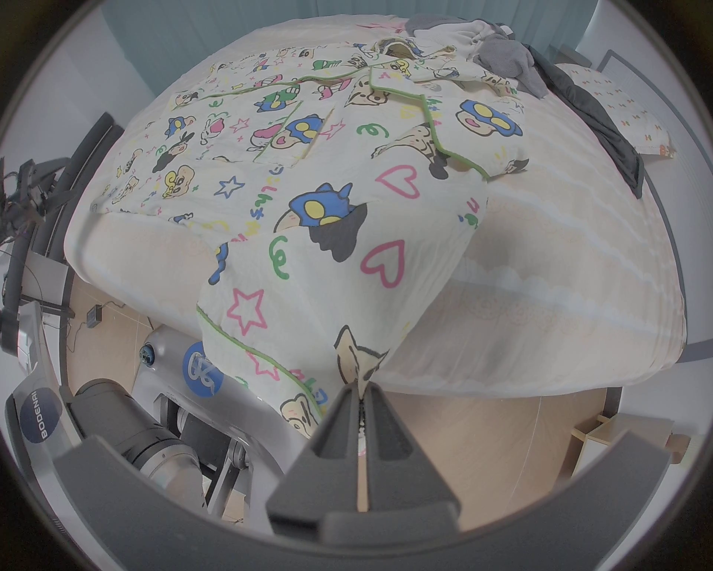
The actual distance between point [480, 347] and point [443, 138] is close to 14 centimetres.
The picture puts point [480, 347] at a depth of 10 centimetres.
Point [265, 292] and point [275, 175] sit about 9 centimetres from each other.
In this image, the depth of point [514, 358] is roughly 10 centimetres.
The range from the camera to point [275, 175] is 12 centimetres.
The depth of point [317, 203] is 11 centimetres.
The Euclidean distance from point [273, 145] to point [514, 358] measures 24 centimetres.
